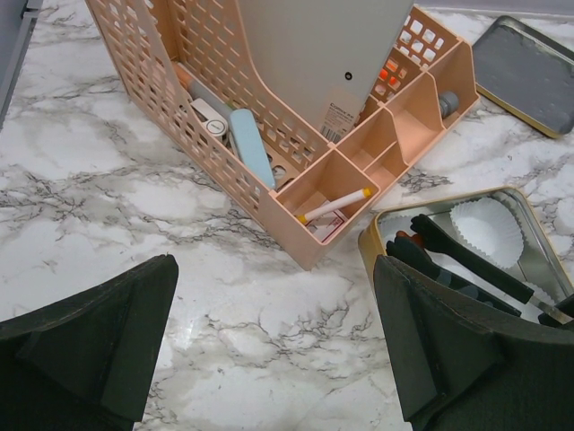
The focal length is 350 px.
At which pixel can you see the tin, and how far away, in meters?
[373,235], 0.356 meters

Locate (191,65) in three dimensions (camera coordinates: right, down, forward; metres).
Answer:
(-0.125, -0.195, 0.444)

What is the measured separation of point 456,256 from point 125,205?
13.88 inches

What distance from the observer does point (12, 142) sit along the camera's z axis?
403 mm

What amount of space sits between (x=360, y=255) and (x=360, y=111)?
0.156 metres

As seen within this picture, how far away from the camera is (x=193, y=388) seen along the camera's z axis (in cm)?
32.6

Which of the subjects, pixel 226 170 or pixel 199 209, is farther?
pixel 199 209

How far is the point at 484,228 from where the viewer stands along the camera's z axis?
16.43 inches

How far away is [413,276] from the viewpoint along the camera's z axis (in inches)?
4.49

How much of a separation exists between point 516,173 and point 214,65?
41.2 cm

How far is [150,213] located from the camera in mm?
388

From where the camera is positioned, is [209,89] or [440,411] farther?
[209,89]

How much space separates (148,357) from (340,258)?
29.2 cm

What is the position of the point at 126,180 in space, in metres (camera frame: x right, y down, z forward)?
(-0.188, -0.045, 0.400)

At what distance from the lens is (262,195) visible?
1.088 feet

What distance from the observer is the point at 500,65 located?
21.45 inches

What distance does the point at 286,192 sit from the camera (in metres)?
0.331
